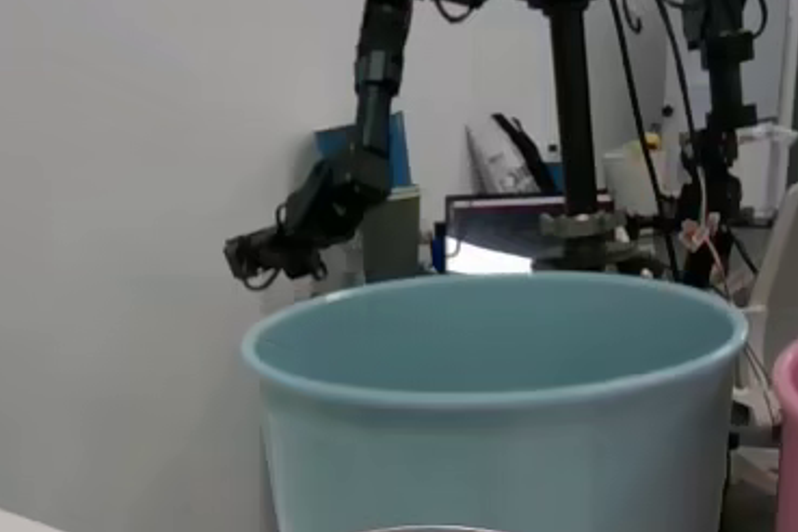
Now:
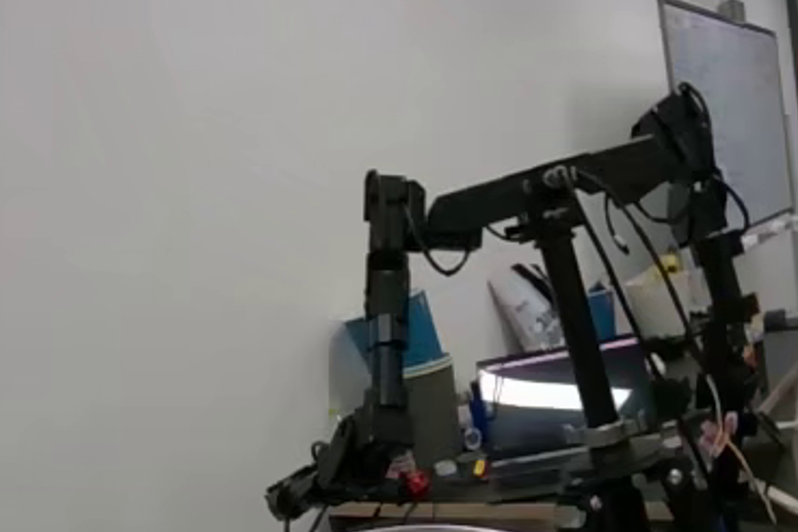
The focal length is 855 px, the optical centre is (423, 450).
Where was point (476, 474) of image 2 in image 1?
hidden
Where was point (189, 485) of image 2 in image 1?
[134, 271]
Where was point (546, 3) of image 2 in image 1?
out of view
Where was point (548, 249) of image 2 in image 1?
[558, 19]
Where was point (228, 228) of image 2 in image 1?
[205, 4]
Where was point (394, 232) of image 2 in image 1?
out of view
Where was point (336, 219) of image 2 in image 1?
[320, 22]
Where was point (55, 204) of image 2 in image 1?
out of view
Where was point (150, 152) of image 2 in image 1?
out of view
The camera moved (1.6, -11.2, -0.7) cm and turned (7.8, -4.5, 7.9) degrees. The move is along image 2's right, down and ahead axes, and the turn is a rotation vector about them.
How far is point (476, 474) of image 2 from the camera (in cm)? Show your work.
Same point in image 1: hidden, so can't triangulate
Depth ≈ 181.4 cm
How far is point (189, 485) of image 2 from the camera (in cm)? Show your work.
Same point in image 1: (134, 271)
Lens distortion: small
Without the rotation = (134, 271) rotated by (-7.8, 4.5, -7.9) degrees = (198, 427)
Parallax in y = 427 - 485 = -58 px
Pixels from centre = 427 - 450 = -23 px
Depth = (focal length * move down - pixels from centre * move ahead) / parallax = (855 * (-11.2) - (-23) * (-0.7)) / (-58) = (-9576 - 16.1) / (-58) = -9592.1 / (-58) = 165.4 cm
